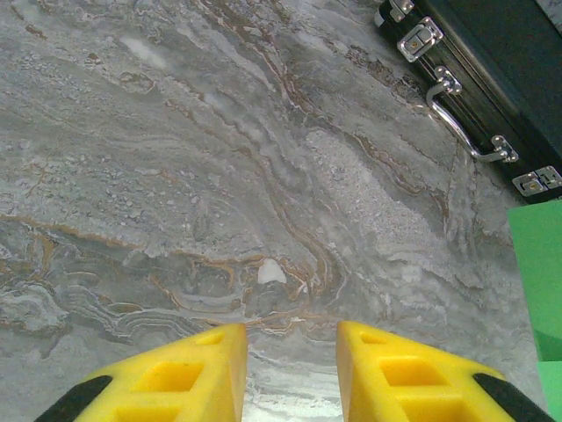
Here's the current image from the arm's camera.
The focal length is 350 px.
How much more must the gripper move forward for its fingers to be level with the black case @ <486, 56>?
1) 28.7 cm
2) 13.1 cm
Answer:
1) 28.7 cm
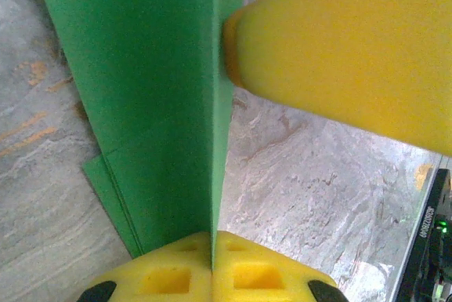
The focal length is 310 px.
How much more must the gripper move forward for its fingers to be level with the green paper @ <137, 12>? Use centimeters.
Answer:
1.1 cm
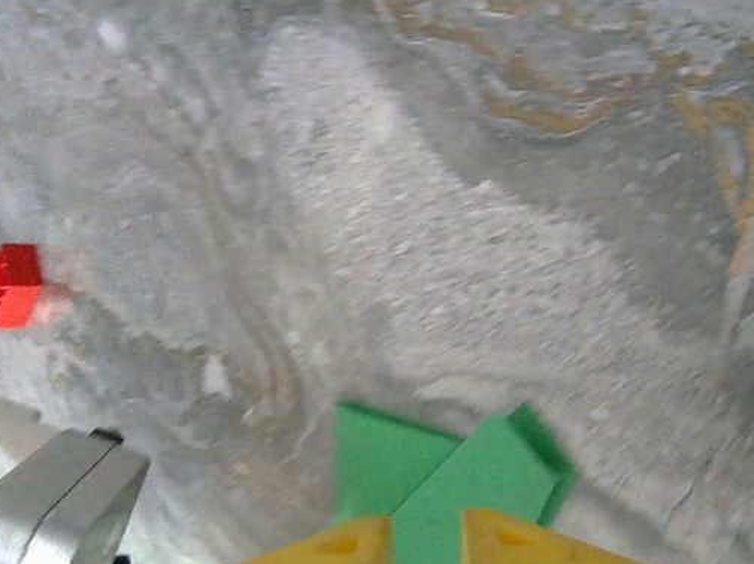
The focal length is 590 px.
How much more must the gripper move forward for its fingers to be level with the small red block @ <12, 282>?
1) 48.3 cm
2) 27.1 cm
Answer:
2) 27.1 cm
